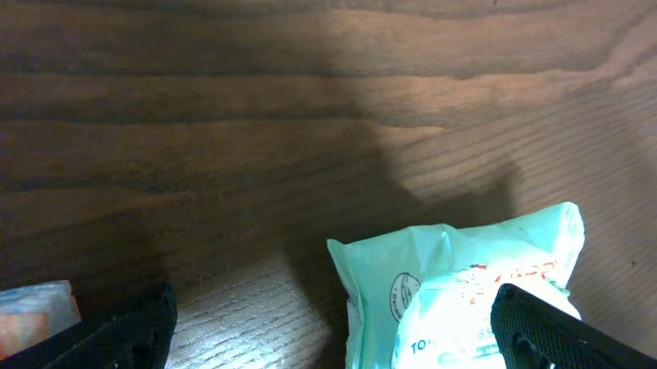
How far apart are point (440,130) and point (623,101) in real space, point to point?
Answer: 15.0 cm
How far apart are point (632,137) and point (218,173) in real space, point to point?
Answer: 24.9 cm
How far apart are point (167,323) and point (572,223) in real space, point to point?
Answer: 15.1 cm
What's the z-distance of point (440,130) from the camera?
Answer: 13.9 cm
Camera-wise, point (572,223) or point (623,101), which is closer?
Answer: point (572,223)
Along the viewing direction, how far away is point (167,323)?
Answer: 9.7 cm
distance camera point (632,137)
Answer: 20.7 cm
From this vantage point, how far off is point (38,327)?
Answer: 6.6 cm
